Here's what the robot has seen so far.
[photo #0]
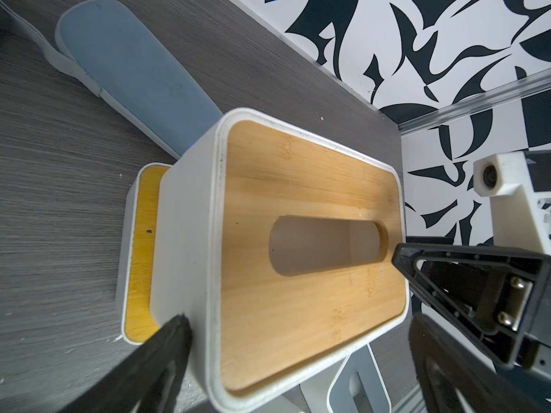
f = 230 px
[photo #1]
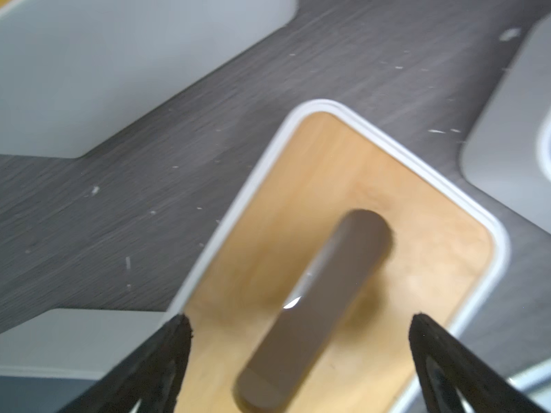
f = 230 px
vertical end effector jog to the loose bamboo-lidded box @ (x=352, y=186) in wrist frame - Up 0.04 metres
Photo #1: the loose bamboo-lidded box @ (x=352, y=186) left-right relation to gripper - Right
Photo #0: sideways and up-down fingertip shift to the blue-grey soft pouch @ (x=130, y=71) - Left 0.16 metres, up 0.09 metres
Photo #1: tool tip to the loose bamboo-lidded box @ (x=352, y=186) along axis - 0.03 metres
